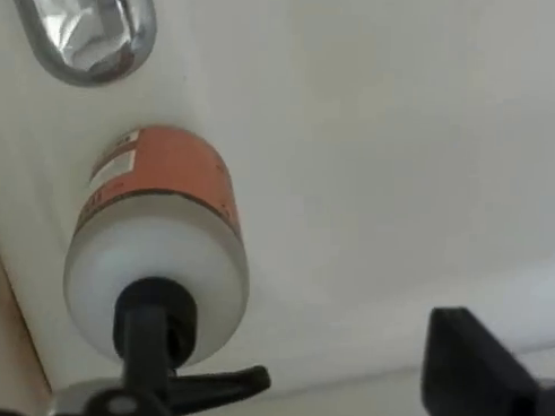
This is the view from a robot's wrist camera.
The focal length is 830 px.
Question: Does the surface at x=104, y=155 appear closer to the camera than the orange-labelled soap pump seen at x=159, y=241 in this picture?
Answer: nope

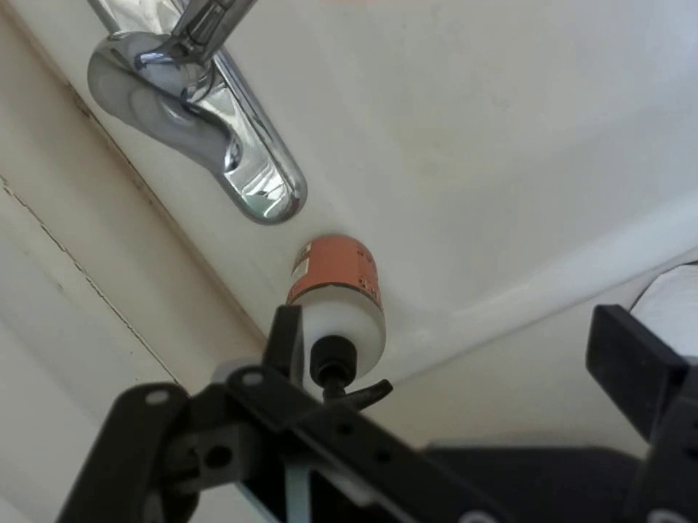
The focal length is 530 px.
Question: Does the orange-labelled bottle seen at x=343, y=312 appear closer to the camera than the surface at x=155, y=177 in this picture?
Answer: yep

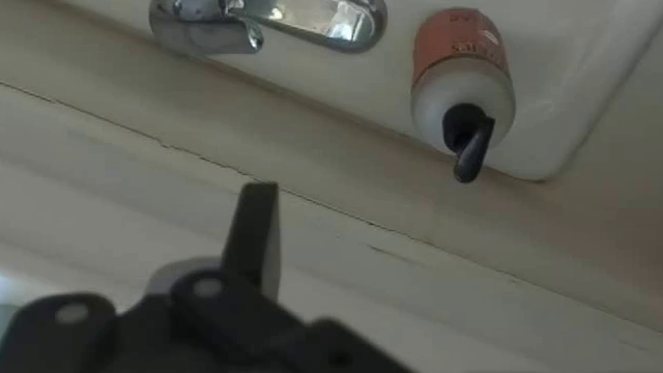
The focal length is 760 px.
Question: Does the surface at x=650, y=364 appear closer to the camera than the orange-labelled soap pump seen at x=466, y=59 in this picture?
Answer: nope

